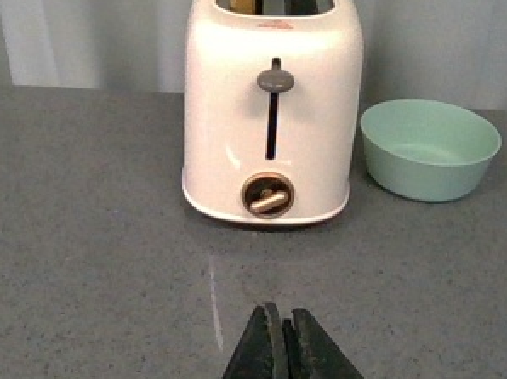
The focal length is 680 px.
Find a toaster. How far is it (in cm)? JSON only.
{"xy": [271, 72], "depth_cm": 44.5}
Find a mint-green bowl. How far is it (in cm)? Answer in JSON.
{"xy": [429, 148], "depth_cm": 64.8}
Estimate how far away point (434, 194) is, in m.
0.570
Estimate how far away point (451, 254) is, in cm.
52.1
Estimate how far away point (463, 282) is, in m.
0.492
